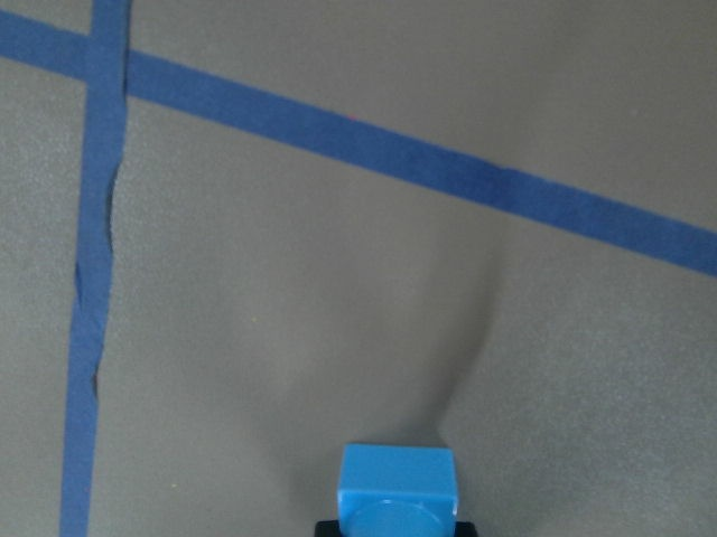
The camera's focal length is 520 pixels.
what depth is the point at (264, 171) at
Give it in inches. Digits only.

5.1

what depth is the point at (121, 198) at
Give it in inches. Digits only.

5.4

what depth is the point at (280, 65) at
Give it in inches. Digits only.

4.7

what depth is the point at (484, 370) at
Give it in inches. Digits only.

5.7

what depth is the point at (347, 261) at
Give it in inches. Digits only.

5.4

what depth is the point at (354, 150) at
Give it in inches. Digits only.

4.9

